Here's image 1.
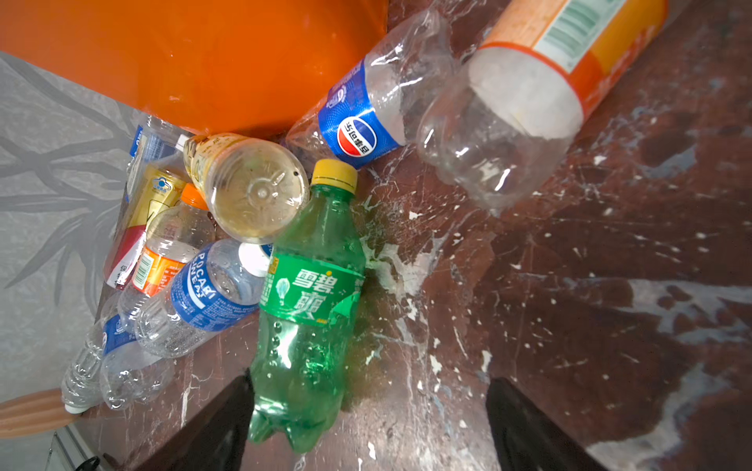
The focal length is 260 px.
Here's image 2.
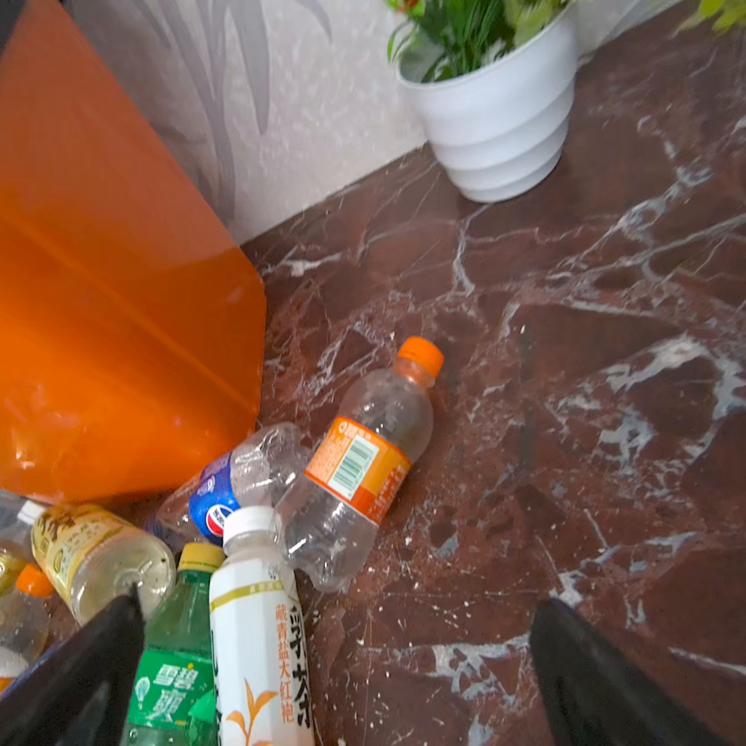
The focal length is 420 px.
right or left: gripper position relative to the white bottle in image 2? Right.
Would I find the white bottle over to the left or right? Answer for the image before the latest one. Left.
